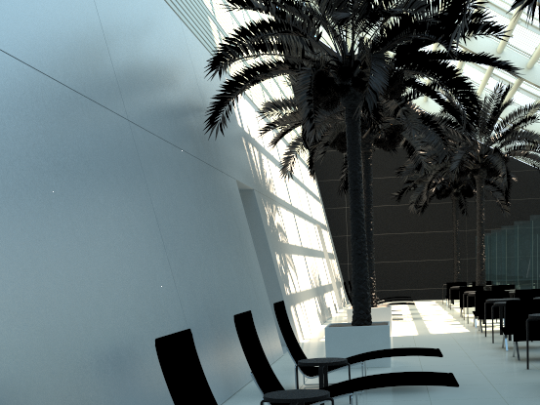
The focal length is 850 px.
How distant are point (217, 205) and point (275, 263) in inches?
190

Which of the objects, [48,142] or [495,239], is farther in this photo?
[495,239]

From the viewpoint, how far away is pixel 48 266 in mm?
6201

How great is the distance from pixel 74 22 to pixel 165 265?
250 centimetres

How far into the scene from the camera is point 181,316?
928 centimetres

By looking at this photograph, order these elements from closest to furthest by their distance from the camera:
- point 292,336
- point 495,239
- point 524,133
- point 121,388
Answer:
point 121,388 < point 292,336 < point 524,133 < point 495,239

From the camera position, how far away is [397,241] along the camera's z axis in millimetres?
37826

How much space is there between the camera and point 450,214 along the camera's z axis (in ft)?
123

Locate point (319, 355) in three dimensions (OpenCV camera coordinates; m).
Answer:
(0.88, 2.71, 15.06)

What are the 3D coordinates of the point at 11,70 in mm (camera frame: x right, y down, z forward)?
(-1894, -931, 6760)

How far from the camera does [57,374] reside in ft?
18.8

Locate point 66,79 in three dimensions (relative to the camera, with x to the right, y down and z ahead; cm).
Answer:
(-177, -104, 800)

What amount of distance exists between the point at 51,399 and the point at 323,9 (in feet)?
28.7

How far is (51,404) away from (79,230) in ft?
6.24

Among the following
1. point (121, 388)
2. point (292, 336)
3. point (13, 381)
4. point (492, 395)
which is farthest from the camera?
point (292, 336)

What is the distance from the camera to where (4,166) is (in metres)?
6.05

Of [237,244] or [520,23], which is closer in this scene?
[237,244]

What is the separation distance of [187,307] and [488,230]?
29.6 meters

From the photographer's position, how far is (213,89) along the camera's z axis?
16.3 meters

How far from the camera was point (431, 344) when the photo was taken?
642 inches

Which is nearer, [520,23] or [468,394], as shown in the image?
[468,394]

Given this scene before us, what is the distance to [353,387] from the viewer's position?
7.77m

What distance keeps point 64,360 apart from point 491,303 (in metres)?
12.9
